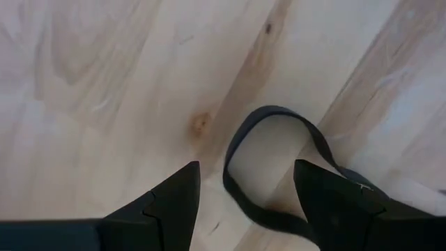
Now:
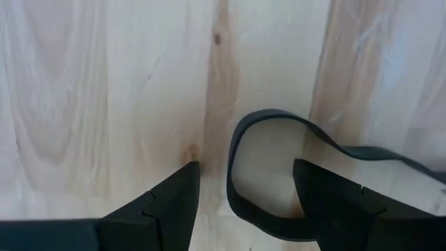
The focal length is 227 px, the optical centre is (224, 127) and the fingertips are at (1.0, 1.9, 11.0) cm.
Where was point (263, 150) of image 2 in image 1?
[265, 142]
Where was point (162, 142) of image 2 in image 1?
[179, 102]
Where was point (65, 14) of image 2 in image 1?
out of view
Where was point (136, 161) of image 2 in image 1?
[148, 109]
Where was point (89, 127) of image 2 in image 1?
[116, 61]
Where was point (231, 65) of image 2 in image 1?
[271, 54]
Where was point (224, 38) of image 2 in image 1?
[274, 30]
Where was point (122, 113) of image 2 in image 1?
[153, 62]
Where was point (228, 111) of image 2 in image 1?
[251, 95]
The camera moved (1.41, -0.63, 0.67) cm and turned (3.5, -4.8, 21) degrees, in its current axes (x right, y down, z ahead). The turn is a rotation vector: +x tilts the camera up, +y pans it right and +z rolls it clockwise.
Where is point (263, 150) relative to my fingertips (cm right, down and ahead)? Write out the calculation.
In image 1: (265, 142)
Lens distortion: small
With the camera's turn undone = (265, 142) rotated by (-3.5, 4.8, -21) degrees = (290, 137)
Parallax in x = 290 - 263 = 27 px
Pixels from centre = 290 - 224 = 66 px
Depth = (focal length · move right - pixels from centre · move ahead) / parallax = (227 · 1.41 - 66 · 0.67) / 27 = (320.07 - 44.22) / 27 = 275.85 / 27 = 10.2 cm
Right of the camera = (x - centre x) · depth / focal length = (263 - 224) · 10.2 / 227 = 1.8 cm
Down from the camera = (y - centre y) · depth / focal length = (150 - 127) · 10.2 / 227 = 1.0 cm
From the fingertips = (right, down, depth) - fingertips = (1.8, 1.0, 10.2) - (1.0, 1.9, 11.0) = (0.8, -0.9, -0.8) cm
Between the fingers? maybe
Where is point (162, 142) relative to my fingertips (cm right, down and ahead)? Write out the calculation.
In image 1: (179, 102)
Lens distortion: small
With the camera's turn undone = (179, 102) rotated by (-3.5, 4.8, -21) degrees = (195, 130)
Parallax in x = 195 - 162 = 33 px
Pixels from centre = 195 - 224 = -29 px
Depth = (focal length · move right - pixels from centre · move ahead) / parallax = (227 · 1.41 - (-29) · 0.67) / 33 = (320.07 - (-19.43)) / 33 = 339.5 / 33 = 10.3 cm
Right of the camera = (x - centre x) · depth / focal length = (162 - 224) · 10.3 / 227 = -2.8 cm
Down from the camera = (y - centre y) · depth / focal length = (142 - 127) · 10.3 / 227 = 0.7 cm
From the fingertips = (right, down, depth) - fingertips = (-2.8, 0.7, 10.3) - (1.0, 1.9, 11.0) = (-3.8, -1.2, -0.7) cm
Between the fingers? maybe
